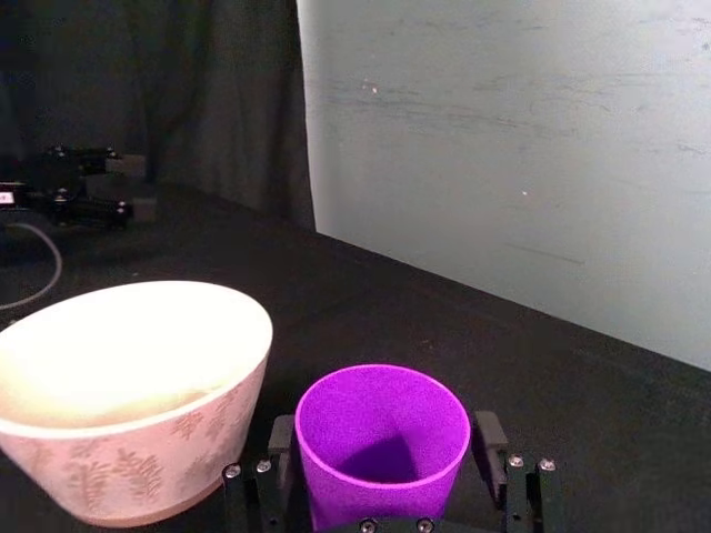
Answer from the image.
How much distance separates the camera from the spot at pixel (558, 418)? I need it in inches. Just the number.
11.3
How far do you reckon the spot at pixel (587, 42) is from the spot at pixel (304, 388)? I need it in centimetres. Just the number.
57.9
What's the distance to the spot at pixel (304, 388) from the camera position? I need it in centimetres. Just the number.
31.5
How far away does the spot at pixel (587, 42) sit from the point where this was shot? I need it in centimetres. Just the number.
57.6
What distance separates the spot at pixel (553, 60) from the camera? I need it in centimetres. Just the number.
60.9
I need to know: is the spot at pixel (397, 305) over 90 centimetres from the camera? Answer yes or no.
No.
